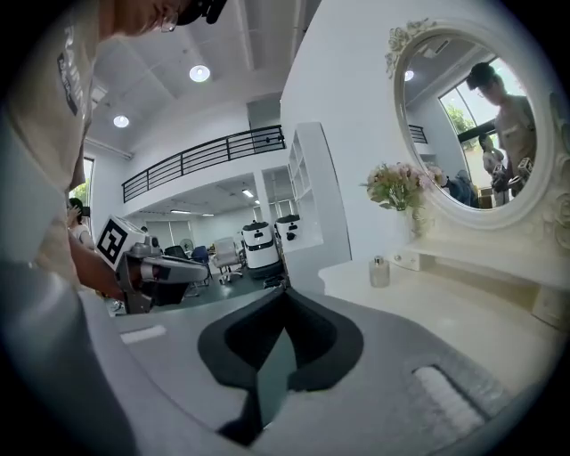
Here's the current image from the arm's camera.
Input: Need depth of the point at x=240, y=113 from the camera. Report lengths in meters. Answer in JSON.
Output: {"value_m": 3.30}
Input: Point to a black balcony railing. Answer in JSON.
Output: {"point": [206, 156]}
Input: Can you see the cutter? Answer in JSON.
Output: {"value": false}
